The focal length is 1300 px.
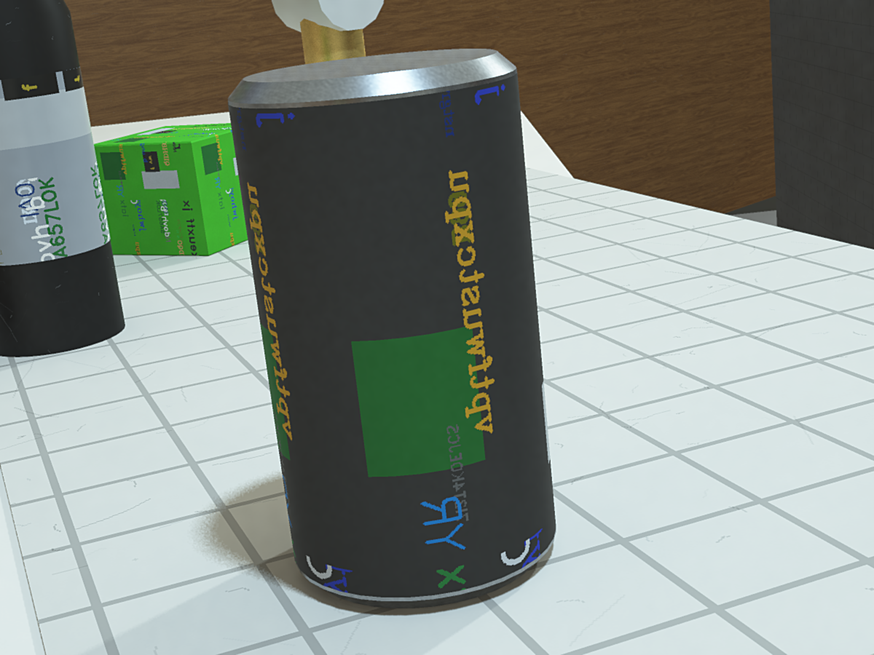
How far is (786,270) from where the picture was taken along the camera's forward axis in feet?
1.831

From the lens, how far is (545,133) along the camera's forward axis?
4.413 meters

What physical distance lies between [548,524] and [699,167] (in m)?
4.853

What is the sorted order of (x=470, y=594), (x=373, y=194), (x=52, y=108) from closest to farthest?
(x=373, y=194) → (x=470, y=594) → (x=52, y=108)

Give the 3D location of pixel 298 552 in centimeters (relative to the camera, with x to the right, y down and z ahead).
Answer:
(-3.3, 5.4, 31.3)

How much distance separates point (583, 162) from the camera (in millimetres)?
4563

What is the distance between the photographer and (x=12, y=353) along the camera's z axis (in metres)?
0.552

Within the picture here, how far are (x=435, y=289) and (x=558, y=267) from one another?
33.3 centimetres

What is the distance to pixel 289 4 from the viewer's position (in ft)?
2.927

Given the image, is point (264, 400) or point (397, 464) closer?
point (397, 464)

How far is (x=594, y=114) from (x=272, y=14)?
140.0cm

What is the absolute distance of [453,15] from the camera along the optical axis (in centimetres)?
405.9

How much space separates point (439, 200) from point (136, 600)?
0.128 m

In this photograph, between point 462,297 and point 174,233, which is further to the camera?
point 174,233

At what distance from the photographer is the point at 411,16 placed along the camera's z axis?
3946mm

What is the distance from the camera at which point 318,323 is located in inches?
11.12

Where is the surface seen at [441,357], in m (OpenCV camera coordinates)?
(0.001, 0.007, 0.282)
